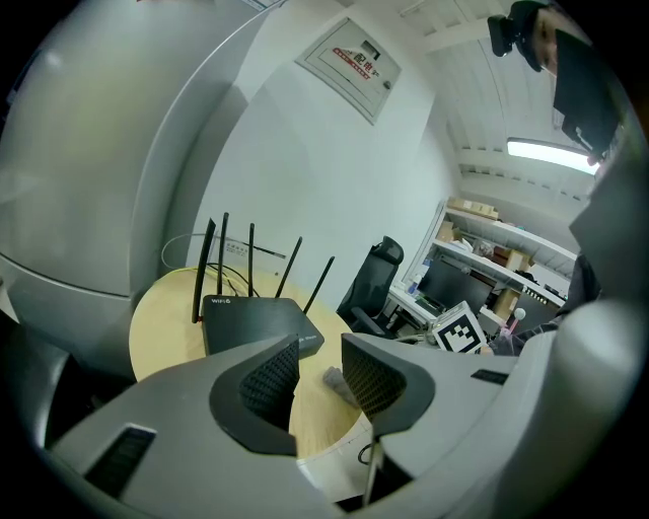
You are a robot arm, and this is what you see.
please estimate depth for pixel [401, 142]
In inches, please.
29.6

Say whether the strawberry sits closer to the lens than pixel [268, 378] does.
No strawberry in this image

How much distance separates the camera from pixel [347, 326] (inches)?
20.8

So how far away from us is the router in this picture (inches)?
11.8

